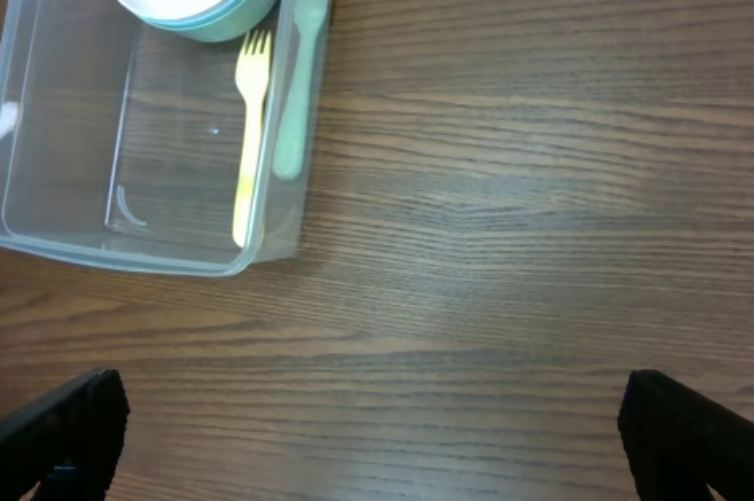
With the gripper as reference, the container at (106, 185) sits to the left.
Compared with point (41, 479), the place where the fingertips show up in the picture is higher.
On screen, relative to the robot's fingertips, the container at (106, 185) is higher.
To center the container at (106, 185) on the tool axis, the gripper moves 20 cm left and 8 cm down.
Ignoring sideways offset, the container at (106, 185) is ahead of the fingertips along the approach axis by 30 cm.
